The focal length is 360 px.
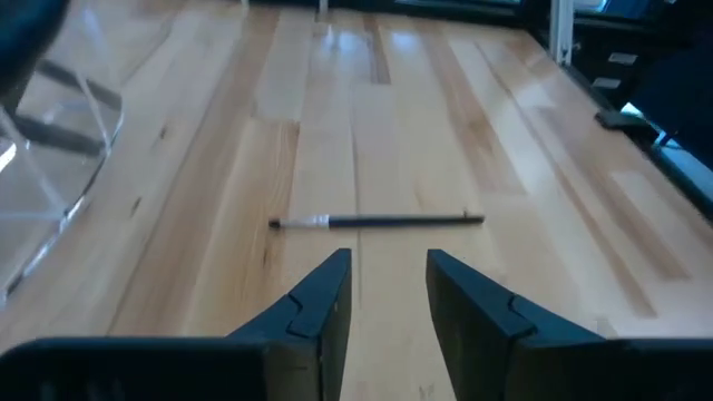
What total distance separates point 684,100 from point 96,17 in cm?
258.5

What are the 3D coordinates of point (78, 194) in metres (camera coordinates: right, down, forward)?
(-0.177, -0.006, 0.225)

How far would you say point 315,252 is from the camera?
21.6 centimetres

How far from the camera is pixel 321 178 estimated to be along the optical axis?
26.2 cm

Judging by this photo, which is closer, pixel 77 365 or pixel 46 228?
pixel 77 365

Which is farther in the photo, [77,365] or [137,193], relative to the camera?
[137,193]

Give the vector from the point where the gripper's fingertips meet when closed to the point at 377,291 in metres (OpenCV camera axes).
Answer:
(0.000, 0.030, 0.093)

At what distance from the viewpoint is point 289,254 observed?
0.21m

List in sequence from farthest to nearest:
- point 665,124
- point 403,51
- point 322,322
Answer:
point 665,124, point 403,51, point 322,322

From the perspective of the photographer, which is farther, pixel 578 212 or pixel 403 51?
pixel 403 51

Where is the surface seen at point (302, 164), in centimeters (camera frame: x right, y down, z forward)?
(-4.2, -3.0, 27.1)

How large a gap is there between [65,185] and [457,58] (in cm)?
41.1

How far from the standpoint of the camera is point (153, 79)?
0.33 meters

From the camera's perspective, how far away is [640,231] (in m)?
0.26

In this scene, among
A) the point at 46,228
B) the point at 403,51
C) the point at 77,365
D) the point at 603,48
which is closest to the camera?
the point at 77,365

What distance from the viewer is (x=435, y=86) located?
38.3cm

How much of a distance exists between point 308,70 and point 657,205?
1.104 feet

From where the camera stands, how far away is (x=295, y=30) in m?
0.45

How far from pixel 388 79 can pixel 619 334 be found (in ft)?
0.98

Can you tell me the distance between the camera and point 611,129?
36.3 centimetres

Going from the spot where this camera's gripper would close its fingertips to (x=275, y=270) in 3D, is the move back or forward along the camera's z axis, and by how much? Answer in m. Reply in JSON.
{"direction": "forward", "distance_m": 0.095}

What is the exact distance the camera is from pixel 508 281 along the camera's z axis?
0.22 metres

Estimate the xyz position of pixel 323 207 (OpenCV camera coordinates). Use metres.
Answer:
(-0.024, 0.002, 0.243)

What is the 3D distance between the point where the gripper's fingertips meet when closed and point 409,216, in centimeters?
13.9

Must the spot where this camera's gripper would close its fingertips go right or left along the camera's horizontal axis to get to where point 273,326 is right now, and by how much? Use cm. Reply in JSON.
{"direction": "left", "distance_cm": 2.5}

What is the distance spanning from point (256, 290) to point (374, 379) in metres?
0.08

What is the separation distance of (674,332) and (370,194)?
19.8cm
